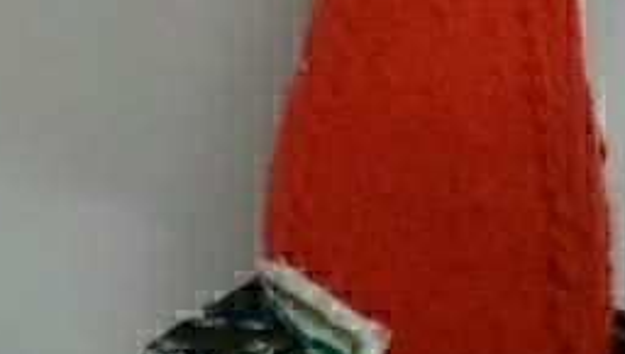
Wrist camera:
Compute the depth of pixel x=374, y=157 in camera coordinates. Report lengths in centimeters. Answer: That's 16.4 cm.
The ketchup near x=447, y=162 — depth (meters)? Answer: 0.164 m.
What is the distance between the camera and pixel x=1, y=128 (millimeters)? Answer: Pixel x=1, y=128 sits about 184 mm away.
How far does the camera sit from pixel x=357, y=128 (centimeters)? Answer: It's about 16.5 cm away.
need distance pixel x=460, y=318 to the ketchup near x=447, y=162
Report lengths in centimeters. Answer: I get 3.3 cm.
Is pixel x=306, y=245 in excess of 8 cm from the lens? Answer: yep
